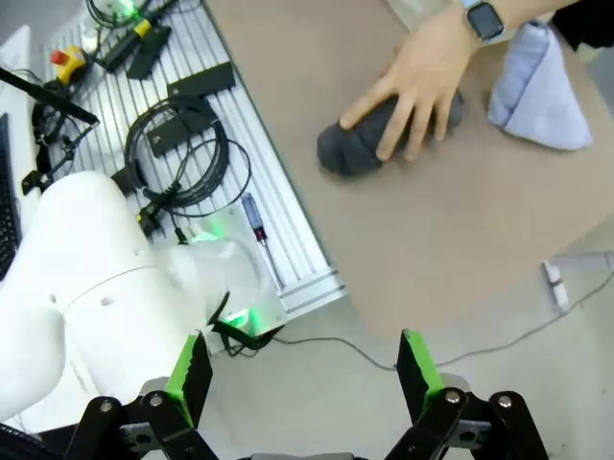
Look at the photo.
what is distance between the surface at (x=385, y=289) and the surface at (x=477, y=166)
In cm, please.
Around 22.8 cm.
Given 30 cm, is the surface at (x=224, y=200) nearer the camera than that?
No
Work out how far the surface at (x=385, y=289) is from the camera's viewpoint. In cm, please.
It's 46.7 cm away.
How far is the surface at (x=302, y=275) from the surface at (x=224, y=200) in cm?
20.4 cm or so.
Kindly provide the distance between the surface at (x=246, y=266) and the surface at (x=342, y=134). In cm, please.
Best guess: 29.7 cm.
